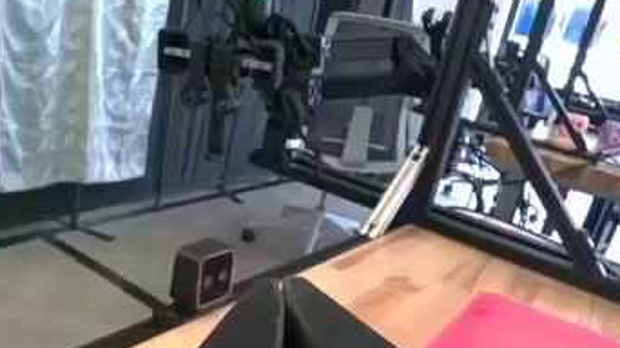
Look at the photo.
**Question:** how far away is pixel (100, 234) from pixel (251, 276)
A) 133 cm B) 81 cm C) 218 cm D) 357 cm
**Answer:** C

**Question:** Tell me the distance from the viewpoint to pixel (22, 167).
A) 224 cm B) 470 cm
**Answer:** A

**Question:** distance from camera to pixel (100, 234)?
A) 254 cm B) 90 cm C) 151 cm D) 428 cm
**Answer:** A

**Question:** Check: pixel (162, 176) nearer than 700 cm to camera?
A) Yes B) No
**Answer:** A

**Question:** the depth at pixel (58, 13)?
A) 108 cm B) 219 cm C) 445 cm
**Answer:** B

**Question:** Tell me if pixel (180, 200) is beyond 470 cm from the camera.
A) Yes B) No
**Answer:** B

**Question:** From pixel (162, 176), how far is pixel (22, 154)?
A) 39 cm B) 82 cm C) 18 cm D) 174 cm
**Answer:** B

